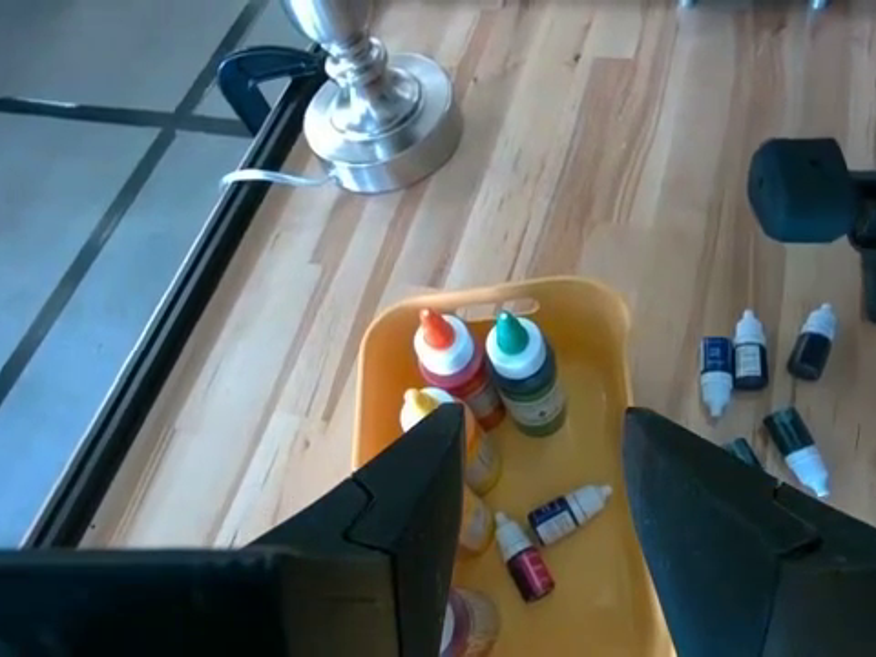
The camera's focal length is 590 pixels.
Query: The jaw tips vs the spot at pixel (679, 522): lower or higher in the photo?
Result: Higher.
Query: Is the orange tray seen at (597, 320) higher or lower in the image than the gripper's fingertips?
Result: Higher.
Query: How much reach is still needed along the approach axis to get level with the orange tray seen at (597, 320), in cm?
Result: 21.9 cm.
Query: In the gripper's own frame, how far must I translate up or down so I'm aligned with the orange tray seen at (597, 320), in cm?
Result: Down by 5.1 cm.
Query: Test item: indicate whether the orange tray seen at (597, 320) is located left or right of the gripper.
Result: Right.
